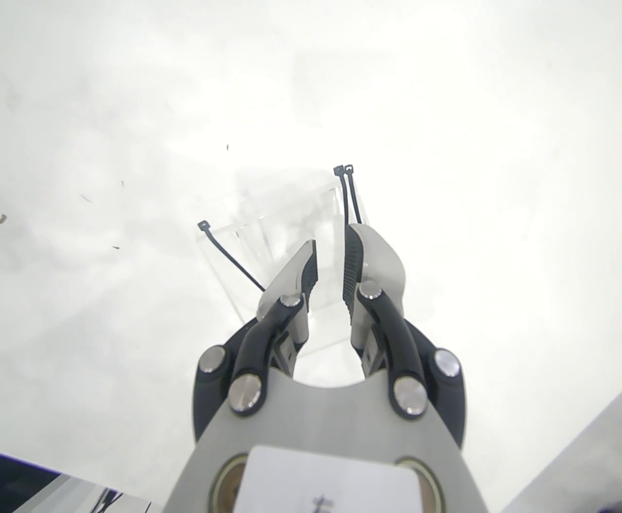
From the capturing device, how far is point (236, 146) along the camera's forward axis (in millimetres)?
149

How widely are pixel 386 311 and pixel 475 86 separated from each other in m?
0.168

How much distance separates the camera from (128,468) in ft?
0.655

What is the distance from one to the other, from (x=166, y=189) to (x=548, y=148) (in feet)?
0.906

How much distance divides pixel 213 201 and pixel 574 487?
1.612ft

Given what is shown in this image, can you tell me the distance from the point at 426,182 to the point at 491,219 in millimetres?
60

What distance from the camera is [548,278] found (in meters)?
0.178

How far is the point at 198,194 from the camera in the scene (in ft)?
0.503

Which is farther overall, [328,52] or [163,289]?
[163,289]

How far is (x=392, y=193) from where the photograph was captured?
0.526 feet

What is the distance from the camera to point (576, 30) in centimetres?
14.4

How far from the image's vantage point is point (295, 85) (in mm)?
143

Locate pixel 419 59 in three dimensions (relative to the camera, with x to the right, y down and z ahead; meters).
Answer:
(0.060, -0.120, 0.144)

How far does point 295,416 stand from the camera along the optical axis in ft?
0.180

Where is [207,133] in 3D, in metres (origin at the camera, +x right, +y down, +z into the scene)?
(-0.083, -0.072, 0.146)

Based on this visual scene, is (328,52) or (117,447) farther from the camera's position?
(117,447)

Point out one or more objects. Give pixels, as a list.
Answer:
- single zip tie [227,252]
- small clear plastic box [271,234]

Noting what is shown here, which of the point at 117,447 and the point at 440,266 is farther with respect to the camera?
the point at 117,447
